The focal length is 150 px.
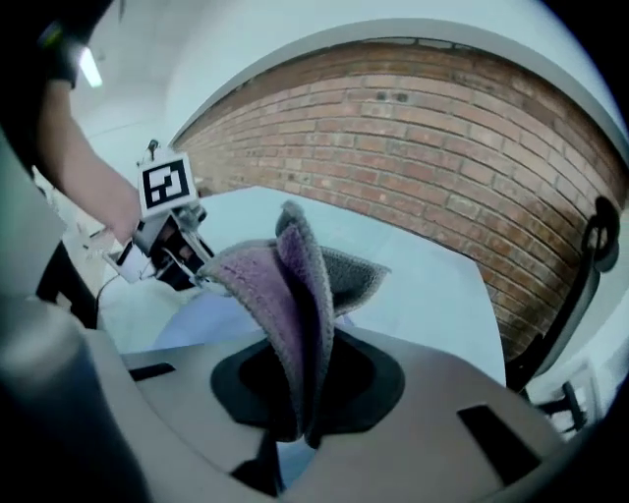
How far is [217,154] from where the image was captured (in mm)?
1077

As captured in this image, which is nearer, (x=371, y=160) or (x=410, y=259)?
(x=410, y=259)

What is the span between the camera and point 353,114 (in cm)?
42.3

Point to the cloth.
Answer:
(290, 285)

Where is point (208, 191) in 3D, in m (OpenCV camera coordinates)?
(-1.218, -0.680, 1.463)

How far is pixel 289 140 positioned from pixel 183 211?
693 millimetres

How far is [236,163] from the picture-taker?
955mm

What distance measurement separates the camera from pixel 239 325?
0.573ft

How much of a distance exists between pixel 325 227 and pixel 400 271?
0.243 m

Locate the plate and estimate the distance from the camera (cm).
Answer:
(200, 319), 16.5 cm

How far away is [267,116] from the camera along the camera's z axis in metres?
0.631

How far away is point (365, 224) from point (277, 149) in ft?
1.996

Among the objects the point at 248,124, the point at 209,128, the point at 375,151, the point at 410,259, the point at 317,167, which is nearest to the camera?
the point at 410,259

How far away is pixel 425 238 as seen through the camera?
1.513 ft

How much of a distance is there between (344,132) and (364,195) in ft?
0.855

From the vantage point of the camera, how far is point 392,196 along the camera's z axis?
18.89 inches

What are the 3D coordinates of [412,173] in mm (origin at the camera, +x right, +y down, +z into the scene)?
(326, -251, 407)

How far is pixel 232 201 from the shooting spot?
60.0 centimetres

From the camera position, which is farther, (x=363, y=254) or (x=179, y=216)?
(x=363, y=254)
